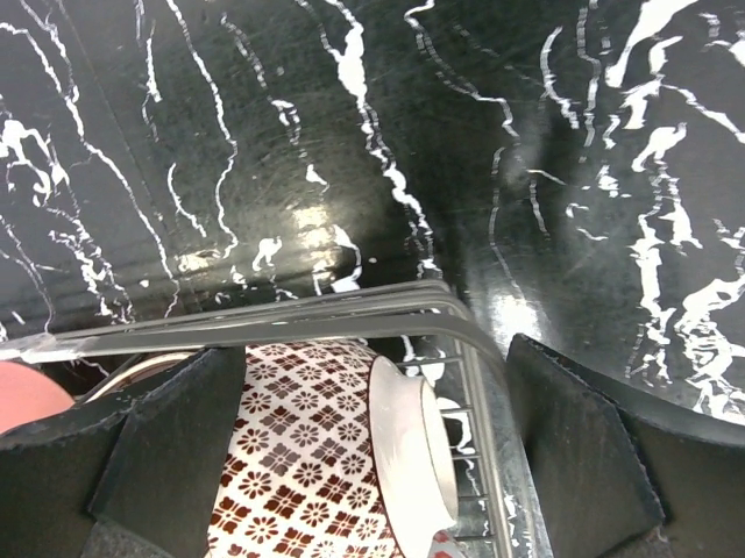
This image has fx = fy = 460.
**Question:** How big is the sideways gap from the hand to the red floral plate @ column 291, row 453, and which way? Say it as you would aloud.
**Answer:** one inch to the left

